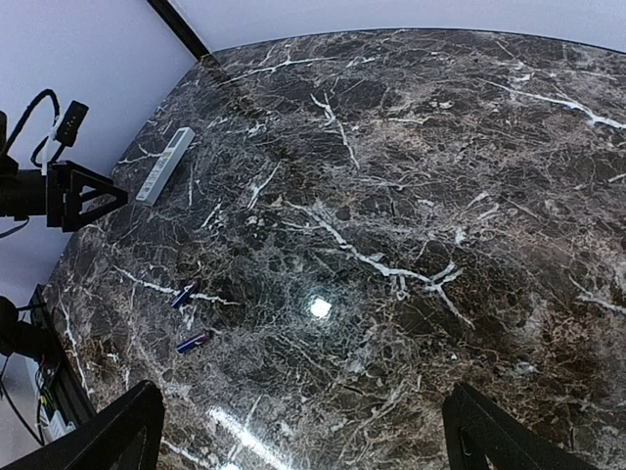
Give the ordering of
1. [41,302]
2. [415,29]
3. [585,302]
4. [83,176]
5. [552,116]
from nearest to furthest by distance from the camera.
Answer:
[585,302] < [552,116] < [83,176] < [415,29] < [41,302]

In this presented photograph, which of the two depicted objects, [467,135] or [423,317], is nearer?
[423,317]

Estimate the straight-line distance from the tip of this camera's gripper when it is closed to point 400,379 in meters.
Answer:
0.17

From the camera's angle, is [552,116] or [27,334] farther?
[27,334]

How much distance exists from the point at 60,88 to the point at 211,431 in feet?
2.37

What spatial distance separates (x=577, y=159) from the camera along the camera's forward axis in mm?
236

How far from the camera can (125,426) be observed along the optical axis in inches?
2.77

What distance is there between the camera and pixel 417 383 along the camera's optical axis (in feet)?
0.73

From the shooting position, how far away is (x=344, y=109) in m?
0.40

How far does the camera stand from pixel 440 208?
282 mm

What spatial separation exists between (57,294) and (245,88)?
545 millimetres

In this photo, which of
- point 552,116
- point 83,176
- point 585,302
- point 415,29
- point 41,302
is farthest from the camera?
point 41,302

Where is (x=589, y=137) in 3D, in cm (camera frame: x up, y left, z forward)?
(9.6, -28.0, 23.6)

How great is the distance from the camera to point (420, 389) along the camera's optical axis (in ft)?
0.73

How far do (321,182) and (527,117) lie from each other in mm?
236

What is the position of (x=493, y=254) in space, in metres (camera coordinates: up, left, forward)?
(-0.015, -0.153, 0.242)

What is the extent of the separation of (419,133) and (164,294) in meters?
0.35

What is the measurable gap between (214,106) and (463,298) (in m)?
0.52

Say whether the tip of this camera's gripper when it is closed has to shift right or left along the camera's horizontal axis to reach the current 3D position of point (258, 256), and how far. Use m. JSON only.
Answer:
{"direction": "left", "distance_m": 0.048}

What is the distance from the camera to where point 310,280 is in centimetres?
30.8

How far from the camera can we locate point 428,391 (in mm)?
217

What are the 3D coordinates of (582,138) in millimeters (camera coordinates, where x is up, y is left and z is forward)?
(95, -273, 240)

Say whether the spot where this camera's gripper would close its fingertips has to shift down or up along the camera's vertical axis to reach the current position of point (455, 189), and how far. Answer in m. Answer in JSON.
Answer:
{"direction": "up", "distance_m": 0.094}

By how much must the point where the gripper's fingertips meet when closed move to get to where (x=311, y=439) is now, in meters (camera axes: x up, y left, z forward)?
(-0.111, -0.006, 0.143)

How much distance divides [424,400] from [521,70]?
37.0 cm

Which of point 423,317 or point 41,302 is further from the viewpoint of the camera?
point 41,302

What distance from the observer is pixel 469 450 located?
0.253 feet
